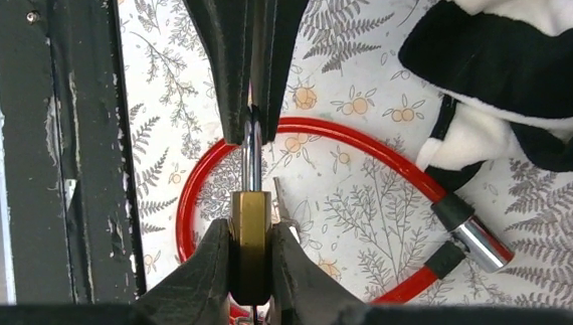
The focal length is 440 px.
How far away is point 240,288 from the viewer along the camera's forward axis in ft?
0.377

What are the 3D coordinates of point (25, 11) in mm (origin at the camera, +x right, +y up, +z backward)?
(-246, 143, -395)

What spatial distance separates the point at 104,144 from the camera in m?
0.374

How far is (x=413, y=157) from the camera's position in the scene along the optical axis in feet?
1.113

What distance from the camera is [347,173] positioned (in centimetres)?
34.5

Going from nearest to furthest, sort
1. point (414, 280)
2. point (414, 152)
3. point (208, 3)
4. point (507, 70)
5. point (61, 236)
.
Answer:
point (208, 3)
point (507, 70)
point (414, 280)
point (414, 152)
point (61, 236)

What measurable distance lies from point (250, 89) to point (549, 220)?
0.286m

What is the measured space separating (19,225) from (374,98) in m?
0.329

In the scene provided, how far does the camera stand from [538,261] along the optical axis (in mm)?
320

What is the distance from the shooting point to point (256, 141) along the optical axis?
0.425ft

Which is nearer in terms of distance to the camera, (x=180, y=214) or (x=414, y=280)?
(x=414, y=280)

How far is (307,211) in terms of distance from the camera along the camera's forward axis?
34.6 cm

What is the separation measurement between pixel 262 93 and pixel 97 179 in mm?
298

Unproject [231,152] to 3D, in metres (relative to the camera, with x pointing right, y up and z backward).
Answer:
(-0.046, 0.008, -0.359)

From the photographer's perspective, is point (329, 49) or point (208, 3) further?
point (329, 49)

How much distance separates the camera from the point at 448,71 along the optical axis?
0.304 m

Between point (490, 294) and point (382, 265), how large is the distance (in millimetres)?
78

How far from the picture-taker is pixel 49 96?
1.255 ft

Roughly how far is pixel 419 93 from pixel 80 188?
0.296 m

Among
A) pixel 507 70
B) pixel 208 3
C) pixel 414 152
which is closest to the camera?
pixel 208 3

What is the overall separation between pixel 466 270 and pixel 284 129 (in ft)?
0.563

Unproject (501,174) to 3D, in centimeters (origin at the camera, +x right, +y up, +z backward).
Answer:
(15.7, -0.9, -33.0)
